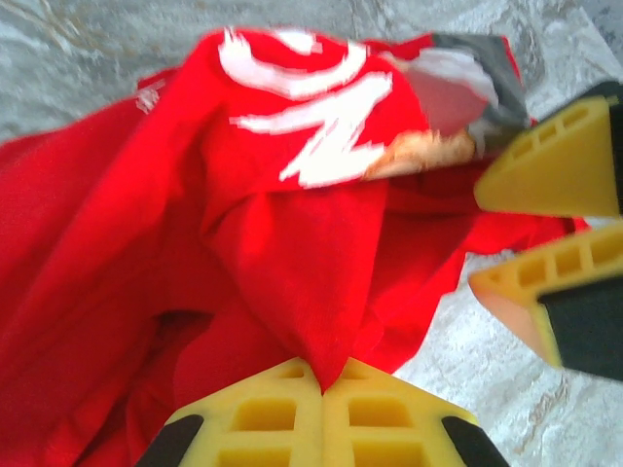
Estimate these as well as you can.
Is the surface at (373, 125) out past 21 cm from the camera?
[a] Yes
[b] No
[b] No
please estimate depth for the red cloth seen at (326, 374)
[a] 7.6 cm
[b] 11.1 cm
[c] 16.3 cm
[a] 7.6 cm
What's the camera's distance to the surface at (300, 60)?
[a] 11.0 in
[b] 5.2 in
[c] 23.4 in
[b] 5.2 in
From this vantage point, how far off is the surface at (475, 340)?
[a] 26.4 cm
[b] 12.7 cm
[a] 26.4 cm
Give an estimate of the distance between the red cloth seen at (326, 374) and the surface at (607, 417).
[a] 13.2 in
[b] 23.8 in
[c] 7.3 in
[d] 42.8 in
[a] 13.2 in
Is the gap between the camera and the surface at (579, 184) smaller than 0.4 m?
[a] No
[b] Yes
[b] Yes
